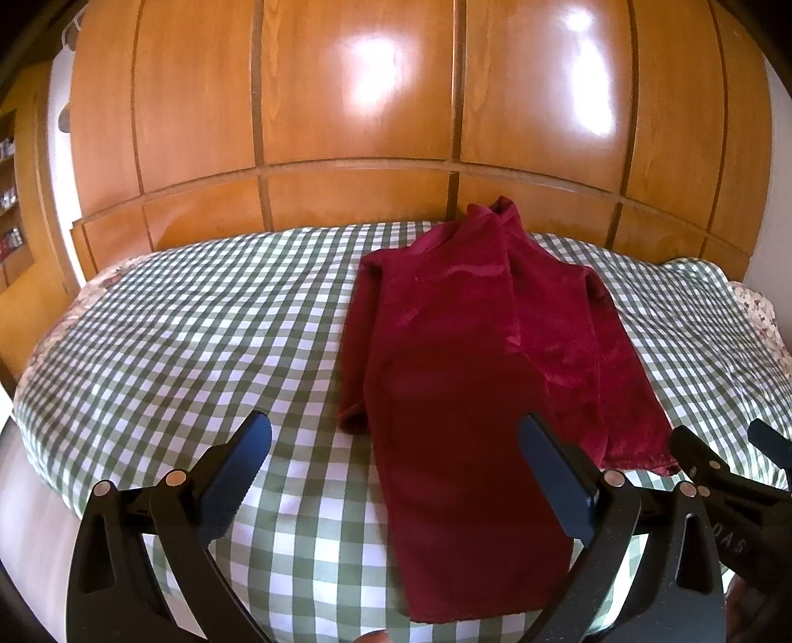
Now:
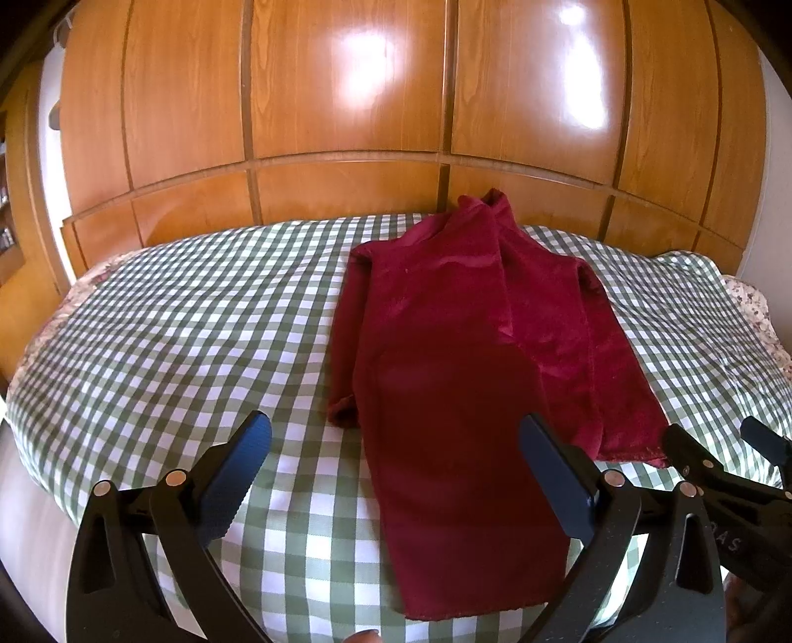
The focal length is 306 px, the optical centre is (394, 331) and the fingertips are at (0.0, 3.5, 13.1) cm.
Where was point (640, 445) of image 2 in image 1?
[644, 453]
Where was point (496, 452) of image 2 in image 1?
[503, 458]
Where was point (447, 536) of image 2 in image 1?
[454, 539]
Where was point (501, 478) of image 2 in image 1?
[507, 483]
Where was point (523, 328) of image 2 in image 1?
[531, 337]
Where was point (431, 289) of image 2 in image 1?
[441, 298]
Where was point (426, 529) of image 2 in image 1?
[433, 533]
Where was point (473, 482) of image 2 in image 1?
[480, 487]
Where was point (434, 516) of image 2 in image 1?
[441, 520]
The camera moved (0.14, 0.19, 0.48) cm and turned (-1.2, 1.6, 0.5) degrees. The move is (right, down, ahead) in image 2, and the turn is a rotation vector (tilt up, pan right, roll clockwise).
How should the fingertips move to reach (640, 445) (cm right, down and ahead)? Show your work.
In image 1: (644, 453)
Lens distortion: too large to triangulate
Depth by eye: about 17.3 cm
Right of the camera: about 19.8 cm
Down from the camera: about 9.1 cm
Offset = (right, down, depth) - fingertips = (19.8, 9.1, 17.3) - (0.0, 3.5, 13.1) = (19.8, 5.6, 4.2) cm
Would the fingertips close on that exact spot? no
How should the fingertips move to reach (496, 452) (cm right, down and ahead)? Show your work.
In image 1: (503, 458)
Lens distortion: too large to triangulate
Depth by eye: about 16.0 cm
Right of the camera: about 5.9 cm
Down from the camera: about 6.9 cm
Offset = (right, down, depth) - fingertips = (5.9, 6.9, 16.0) - (0.0, 3.5, 13.1) = (5.9, 3.4, 2.9) cm
Would the fingertips close on that exact spot? no
